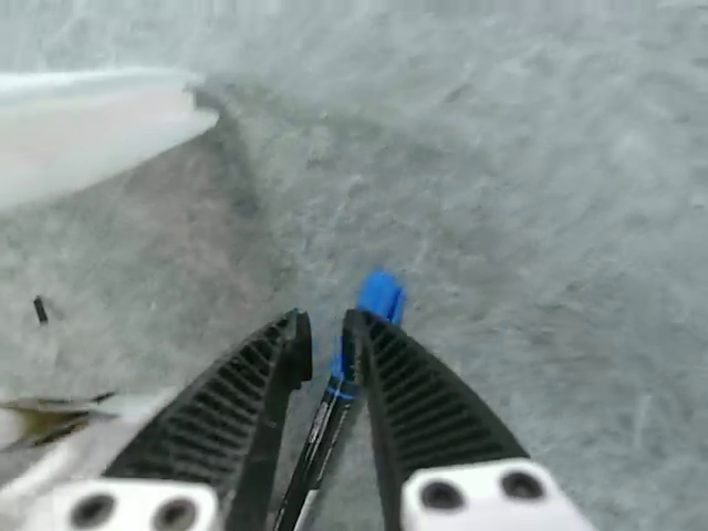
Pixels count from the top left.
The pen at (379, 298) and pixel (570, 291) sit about 6.5 centimetres from each other.
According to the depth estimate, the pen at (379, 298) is 17.5 centimetres from the camera.
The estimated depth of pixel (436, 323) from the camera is 17.7 centimetres.
